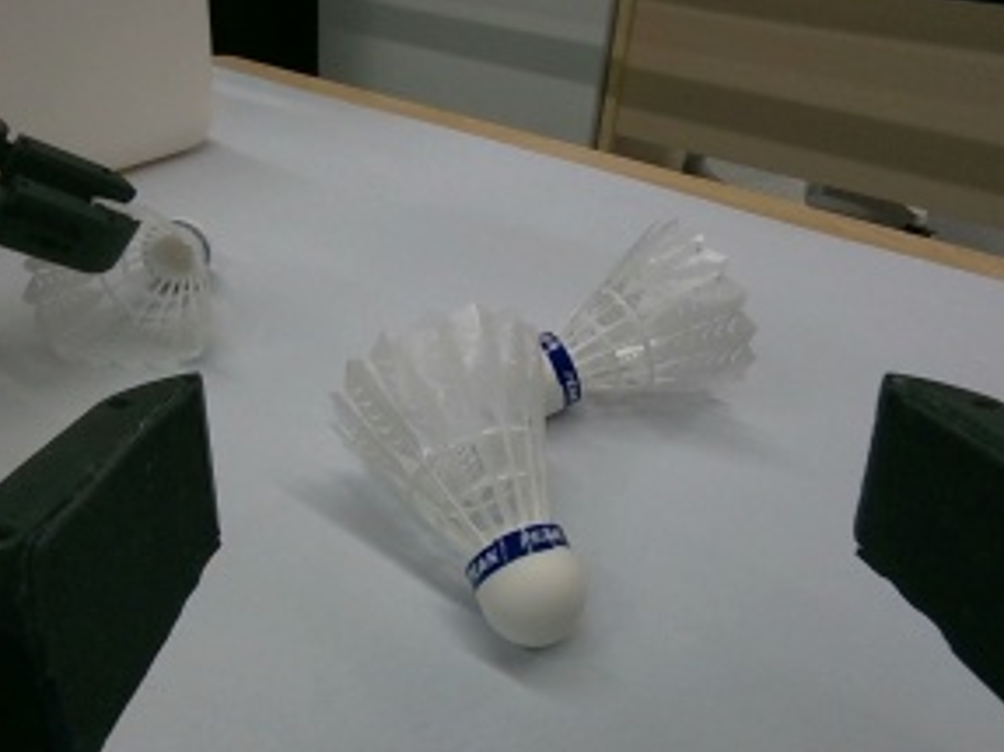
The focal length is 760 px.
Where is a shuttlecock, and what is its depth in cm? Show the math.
Location: (439, 421)
Endpoints: (424, 322), (481, 606)
Span in pixels = sqrt((481 - 424)^2 + (606 - 322)^2) = 290 px
Real span ≈ 7.2 cm
Depth = focal length * real span / span in pixels = 760 * 7.2 / 290 = 18.9 cm
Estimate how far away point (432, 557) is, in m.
0.203
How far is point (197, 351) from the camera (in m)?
0.274
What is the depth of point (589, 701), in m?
0.171
